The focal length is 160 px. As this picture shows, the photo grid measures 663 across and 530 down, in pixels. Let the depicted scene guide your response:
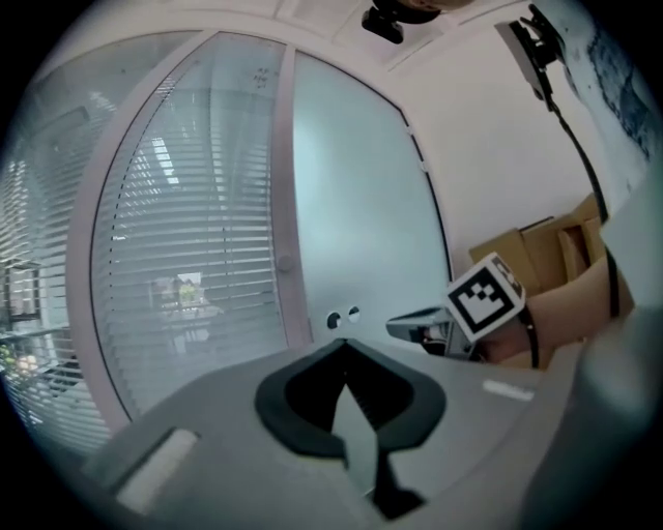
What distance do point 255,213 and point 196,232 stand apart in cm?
10.8

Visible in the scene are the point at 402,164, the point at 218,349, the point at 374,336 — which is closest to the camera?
the point at 218,349

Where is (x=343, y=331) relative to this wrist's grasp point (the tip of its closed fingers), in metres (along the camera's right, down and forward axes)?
(0.007, 0.116, 0.241)

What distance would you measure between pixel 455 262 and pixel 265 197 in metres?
0.947

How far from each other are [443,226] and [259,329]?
957mm

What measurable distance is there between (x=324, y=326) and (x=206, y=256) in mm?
268

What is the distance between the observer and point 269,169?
0.286 m

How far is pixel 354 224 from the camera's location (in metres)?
0.419

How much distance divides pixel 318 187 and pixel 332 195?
0.134 ft

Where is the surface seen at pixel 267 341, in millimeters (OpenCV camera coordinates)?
(-124, 144, 247)

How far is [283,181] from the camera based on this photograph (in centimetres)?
29.9

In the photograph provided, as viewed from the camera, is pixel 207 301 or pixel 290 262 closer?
pixel 207 301

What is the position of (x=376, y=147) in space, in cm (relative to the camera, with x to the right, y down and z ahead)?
(16.3, -47.1, 54.9)

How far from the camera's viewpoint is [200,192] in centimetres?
20.7

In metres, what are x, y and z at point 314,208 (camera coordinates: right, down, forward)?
(-0.054, -0.125, 0.356)

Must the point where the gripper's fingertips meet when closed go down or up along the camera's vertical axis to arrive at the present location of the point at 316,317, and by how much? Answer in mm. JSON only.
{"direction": "down", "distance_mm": 68}

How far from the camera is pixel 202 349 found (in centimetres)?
18.3

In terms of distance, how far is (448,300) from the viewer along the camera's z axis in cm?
14.5

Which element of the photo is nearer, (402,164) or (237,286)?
(237,286)

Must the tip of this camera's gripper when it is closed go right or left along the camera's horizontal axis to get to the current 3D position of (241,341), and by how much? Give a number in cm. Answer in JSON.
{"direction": "left", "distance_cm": 16.9}

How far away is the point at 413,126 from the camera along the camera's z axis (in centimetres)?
86.1

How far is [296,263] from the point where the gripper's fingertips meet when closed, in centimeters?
20.9

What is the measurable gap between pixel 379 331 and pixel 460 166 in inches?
45.23

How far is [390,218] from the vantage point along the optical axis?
20.06 inches

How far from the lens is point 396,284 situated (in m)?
0.480

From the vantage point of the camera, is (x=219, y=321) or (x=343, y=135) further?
(x=343, y=135)

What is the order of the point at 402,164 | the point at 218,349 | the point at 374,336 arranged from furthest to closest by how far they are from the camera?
the point at 402,164 → the point at 374,336 → the point at 218,349
